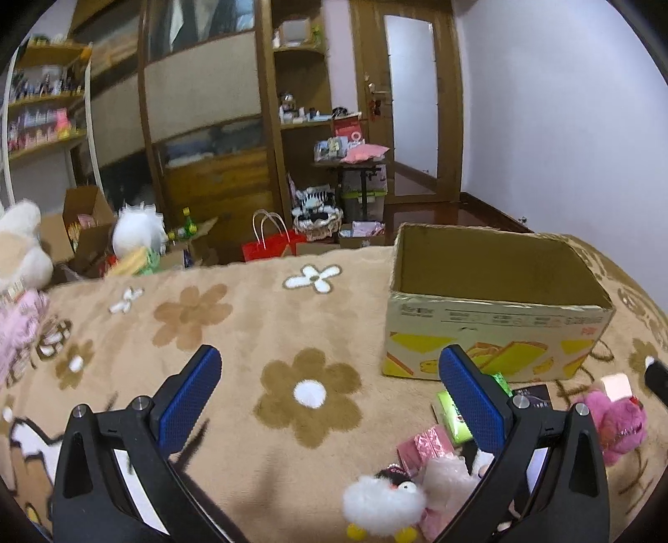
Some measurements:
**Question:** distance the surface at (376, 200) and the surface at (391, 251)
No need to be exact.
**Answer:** Looks like 1197 millimetres.

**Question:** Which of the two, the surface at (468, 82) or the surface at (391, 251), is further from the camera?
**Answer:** The surface at (468, 82) is further away.

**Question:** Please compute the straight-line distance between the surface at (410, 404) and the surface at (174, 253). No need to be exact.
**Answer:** I'd say 960 millimetres.

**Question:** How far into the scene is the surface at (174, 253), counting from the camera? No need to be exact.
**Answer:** Roughly 864 millimetres from the viewpoint.

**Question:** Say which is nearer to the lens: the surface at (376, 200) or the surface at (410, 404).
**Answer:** The surface at (410, 404) is closest.

